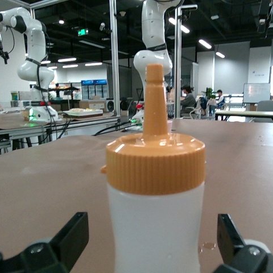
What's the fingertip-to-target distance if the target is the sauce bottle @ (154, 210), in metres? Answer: 0.059 metres in a straight line.
